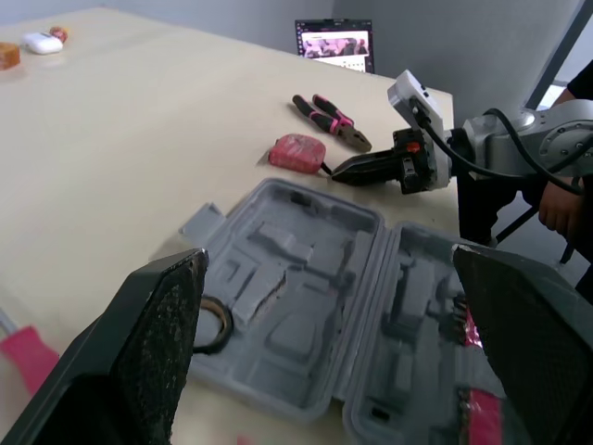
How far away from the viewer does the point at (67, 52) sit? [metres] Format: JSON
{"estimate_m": 0.58}
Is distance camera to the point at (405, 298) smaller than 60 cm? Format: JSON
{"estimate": true}
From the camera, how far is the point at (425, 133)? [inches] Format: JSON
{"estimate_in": 13}
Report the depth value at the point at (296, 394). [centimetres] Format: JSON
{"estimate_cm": 21}
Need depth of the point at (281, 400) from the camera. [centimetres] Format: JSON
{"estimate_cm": 20}
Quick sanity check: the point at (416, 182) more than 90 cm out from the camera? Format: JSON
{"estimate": false}
